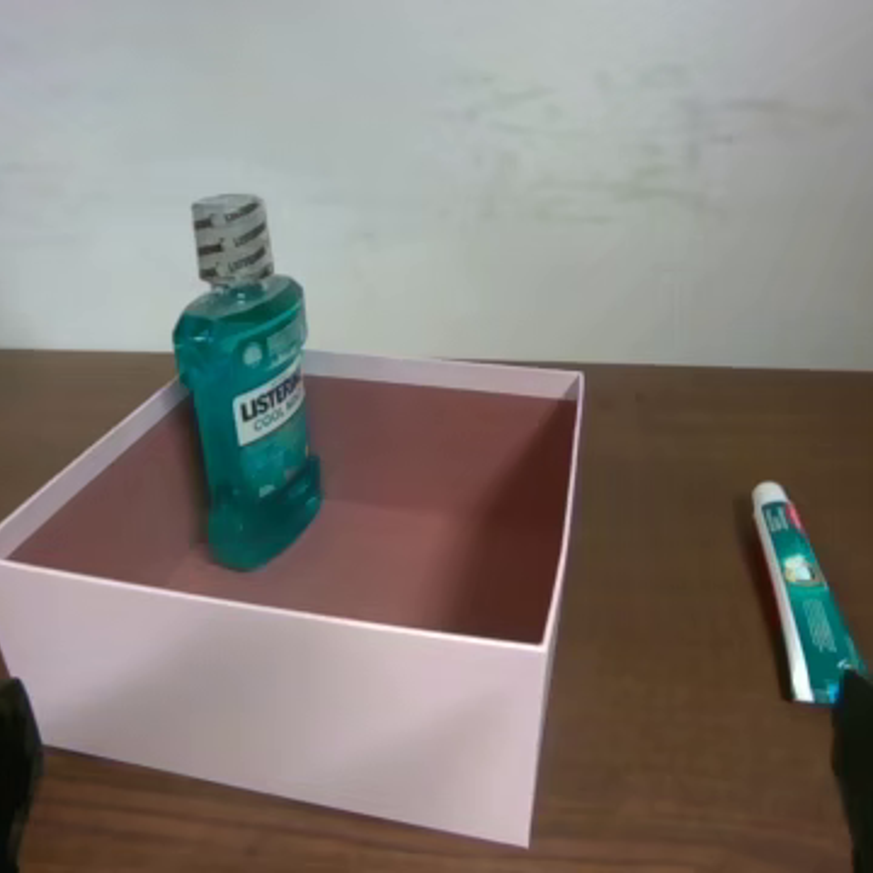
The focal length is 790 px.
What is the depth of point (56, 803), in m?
0.28
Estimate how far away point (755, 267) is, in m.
0.58
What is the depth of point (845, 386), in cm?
58.5
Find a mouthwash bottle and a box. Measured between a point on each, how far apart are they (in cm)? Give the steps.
Mouthwash bottle: at (241, 328), depth ≈ 33.8 cm
Box: at (328, 680), depth ≈ 24.1 cm
Gap across the image ≈ 13.0 cm
Depth gap = 33.8 − 24.1 = 9.7 cm
Total distance = √(gap across the image² + depth gap²) = √(13.0² + 9.7²) = 16.2 cm
